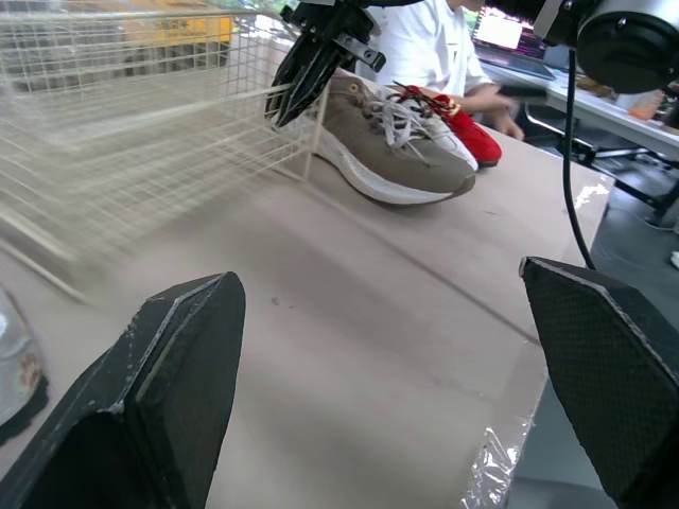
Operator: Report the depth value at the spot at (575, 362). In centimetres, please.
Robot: 7.9 centimetres.
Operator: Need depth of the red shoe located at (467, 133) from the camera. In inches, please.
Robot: 20.9 inches.
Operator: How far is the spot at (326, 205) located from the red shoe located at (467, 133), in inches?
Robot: 9.7 inches.
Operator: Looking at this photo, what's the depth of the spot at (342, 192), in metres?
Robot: 0.418 metres.
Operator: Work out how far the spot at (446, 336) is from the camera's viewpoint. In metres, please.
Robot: 0.288 metres.
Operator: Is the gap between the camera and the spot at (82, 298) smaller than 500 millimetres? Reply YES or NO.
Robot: YES.
